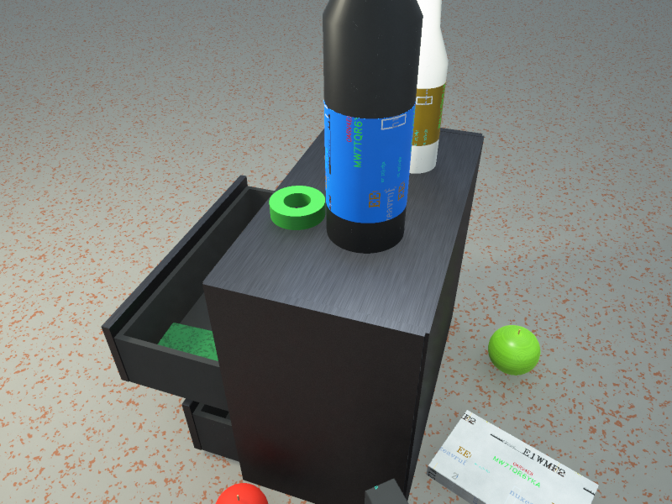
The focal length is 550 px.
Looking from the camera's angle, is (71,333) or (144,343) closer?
(144,343)

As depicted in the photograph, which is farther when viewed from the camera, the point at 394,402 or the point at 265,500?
the point at 265,500

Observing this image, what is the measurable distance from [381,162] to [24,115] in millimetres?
1637

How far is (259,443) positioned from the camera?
0.709 m

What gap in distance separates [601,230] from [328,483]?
88.6 cm

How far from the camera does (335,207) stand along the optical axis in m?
0.575

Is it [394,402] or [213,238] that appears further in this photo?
[213,238]

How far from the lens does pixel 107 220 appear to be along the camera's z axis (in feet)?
4.245

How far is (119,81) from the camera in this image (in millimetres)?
1972

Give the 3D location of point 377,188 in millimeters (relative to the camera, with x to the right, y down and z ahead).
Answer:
(41, -62, 543)

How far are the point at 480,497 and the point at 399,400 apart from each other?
0.281m

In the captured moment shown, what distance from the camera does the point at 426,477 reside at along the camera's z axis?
0.789m

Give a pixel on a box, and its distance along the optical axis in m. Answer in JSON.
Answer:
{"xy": [503, 469], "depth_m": 0.772}

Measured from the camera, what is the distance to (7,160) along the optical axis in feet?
4.999

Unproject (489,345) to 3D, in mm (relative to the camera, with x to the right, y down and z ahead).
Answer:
(257, 157, 925)

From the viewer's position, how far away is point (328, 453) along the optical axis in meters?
0.670

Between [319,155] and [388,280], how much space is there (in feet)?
0.889

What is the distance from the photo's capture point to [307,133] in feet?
5.377
